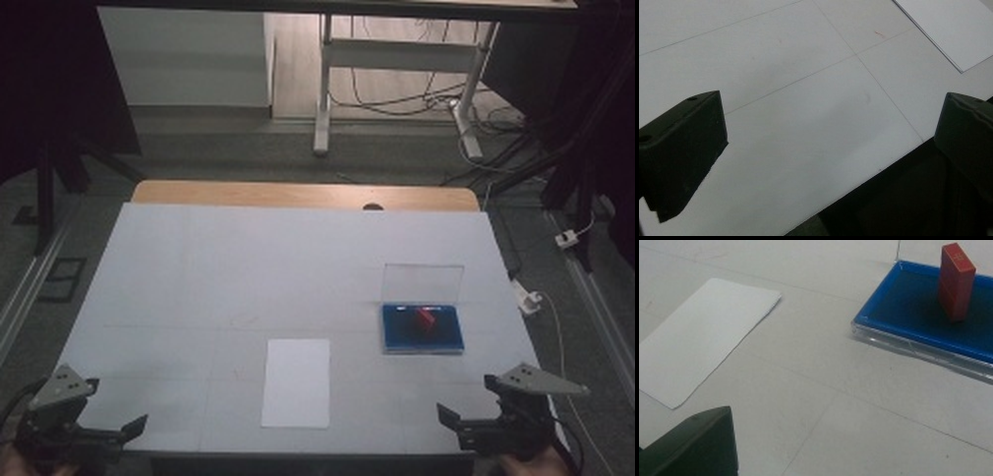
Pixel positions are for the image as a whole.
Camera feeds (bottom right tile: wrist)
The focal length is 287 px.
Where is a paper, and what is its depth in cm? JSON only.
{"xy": [696, 339], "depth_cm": 27.4}
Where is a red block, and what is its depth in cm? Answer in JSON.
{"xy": [956, 280], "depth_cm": 18.6}
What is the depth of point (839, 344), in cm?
24.0
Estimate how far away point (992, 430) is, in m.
0.181
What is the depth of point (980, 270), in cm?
26.1
